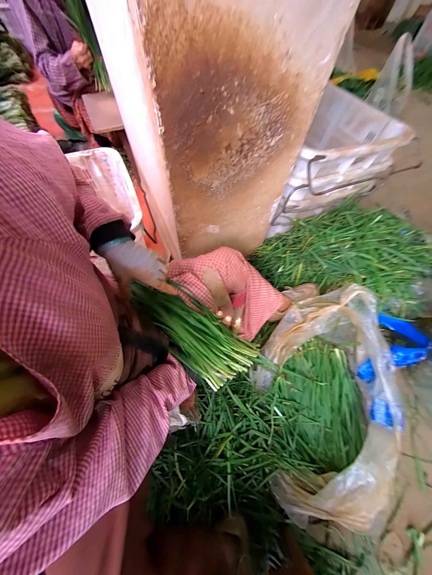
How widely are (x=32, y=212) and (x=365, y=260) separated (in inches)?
33.32

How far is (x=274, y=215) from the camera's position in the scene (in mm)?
696

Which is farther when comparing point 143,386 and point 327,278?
point 327,278

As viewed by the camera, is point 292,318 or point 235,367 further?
point 292,318

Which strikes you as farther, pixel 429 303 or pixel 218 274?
pixel 429 303

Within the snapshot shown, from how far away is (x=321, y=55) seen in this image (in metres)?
0.349

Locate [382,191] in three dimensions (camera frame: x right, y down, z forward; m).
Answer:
(1.070, -0.615, 1.201)

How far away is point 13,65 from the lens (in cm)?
146.8

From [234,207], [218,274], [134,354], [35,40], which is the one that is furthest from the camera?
[35,40]

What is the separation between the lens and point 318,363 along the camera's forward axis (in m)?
0.656

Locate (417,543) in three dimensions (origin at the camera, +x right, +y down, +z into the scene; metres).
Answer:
(0.541, 0.685, 0.501)

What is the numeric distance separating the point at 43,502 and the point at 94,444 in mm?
61

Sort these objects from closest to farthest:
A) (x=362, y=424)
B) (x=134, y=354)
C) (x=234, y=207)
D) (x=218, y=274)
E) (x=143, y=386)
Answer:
1. (x=143, y=386)
2. (x=134, y=354)
3. (x=218, y=274)
4. (x=234, y=207)
5. (x=362, y=424)

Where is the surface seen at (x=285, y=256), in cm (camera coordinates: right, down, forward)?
(28.8, -12.8, 77.3)

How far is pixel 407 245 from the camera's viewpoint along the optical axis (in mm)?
659

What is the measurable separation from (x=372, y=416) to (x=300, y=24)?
0.921 meters

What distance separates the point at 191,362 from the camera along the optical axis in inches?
14.48

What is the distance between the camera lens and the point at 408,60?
697mm

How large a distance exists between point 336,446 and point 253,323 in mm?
440

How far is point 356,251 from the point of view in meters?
0.658

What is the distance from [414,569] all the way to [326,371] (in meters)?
0.475

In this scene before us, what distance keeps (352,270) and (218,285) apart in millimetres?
510

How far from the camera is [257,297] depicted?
0.629 metres
